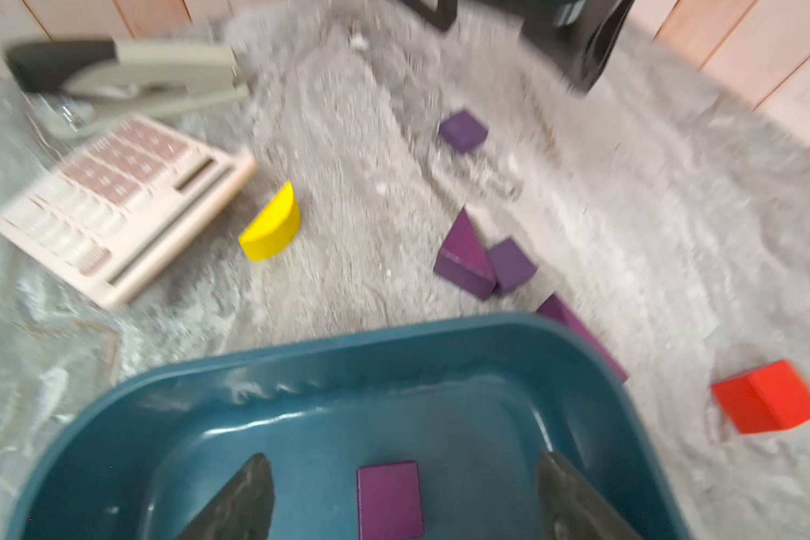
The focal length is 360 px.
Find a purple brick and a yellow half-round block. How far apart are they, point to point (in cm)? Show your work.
Purple brick: at (387, 483), depth ≈ 16.8 cm
Yellow half-round block: at (271, 229), depth ≈ 23.5 cm
Offset in the image plane ≈ 13.9 cm
Depth offset = 23.5 − 16.8 = 6.7 cm
Total distance = √(offset in the image plane² + depth offset²) = √(13.9² + 6.7²) = 15.4 cm
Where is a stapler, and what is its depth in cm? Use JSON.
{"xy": [87, 82], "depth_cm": 27.7}
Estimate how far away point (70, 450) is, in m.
0.141
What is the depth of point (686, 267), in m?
0.268
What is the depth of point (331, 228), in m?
0.265
